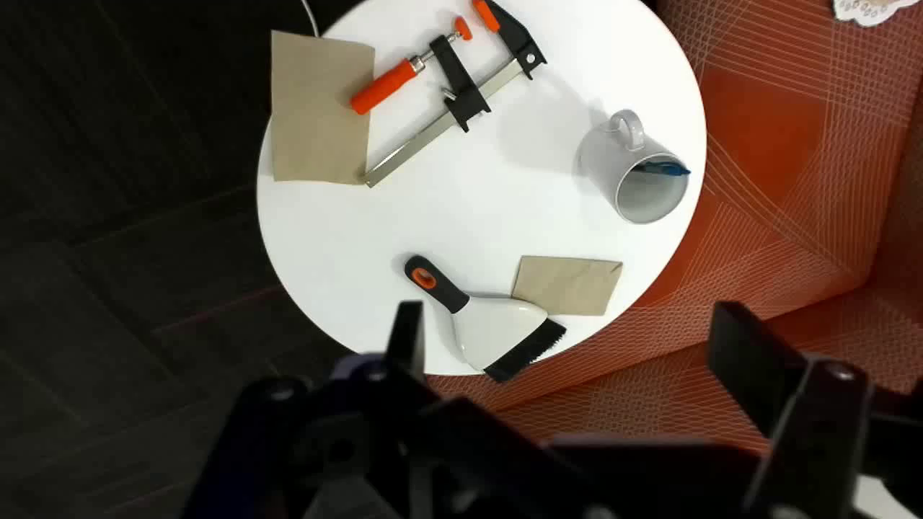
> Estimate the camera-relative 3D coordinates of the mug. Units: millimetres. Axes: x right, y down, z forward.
174, -122, 595
